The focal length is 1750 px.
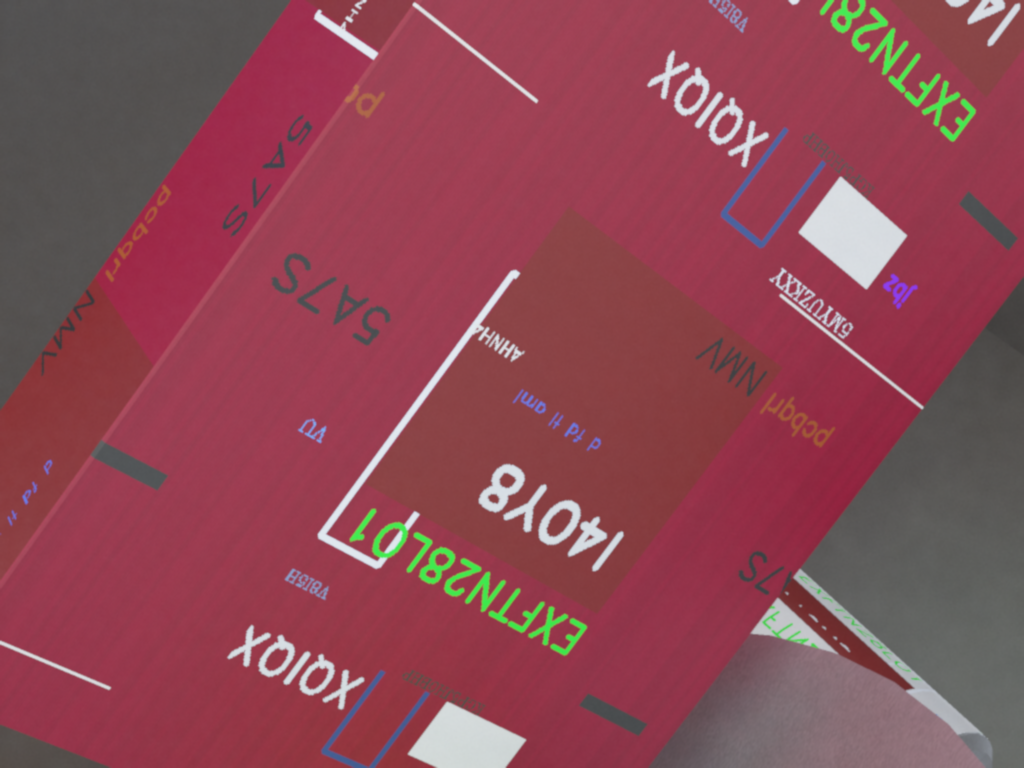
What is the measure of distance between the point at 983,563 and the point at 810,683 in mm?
244

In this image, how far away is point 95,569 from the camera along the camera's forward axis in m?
0.392

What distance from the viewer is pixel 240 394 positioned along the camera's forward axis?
1.280 ft

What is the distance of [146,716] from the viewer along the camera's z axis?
16.31 inches

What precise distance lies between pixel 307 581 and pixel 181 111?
65.2 cm

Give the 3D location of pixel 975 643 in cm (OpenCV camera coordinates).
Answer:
(18.4, 10.3, 69.5)

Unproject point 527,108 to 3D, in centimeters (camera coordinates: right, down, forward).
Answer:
(0.3, -6.2, 39.2)

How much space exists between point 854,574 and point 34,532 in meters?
0.426

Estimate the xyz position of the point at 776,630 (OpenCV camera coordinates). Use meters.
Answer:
(0.095, 0.089, 0.630)

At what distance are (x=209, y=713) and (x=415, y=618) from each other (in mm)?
55

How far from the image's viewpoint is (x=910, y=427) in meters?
0.773

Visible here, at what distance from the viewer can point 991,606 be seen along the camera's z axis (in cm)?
70.5

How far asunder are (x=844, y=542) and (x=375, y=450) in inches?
14.70

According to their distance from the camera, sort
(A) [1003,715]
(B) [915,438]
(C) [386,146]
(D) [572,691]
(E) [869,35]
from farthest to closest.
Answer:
(B) [915,438] > (A) [1003,715] > (D) [572,691] > (E) [869,35] > (C) [386,146]

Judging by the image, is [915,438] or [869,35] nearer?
[869,35]

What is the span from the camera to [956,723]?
60.3 cm

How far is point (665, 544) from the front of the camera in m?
0.463

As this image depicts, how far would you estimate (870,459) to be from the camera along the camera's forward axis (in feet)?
1.584

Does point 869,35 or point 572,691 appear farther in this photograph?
point 572,691

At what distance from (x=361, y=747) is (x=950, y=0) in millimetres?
238

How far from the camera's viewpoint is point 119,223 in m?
1.032

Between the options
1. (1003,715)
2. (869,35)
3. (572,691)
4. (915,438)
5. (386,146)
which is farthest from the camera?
(915,438)
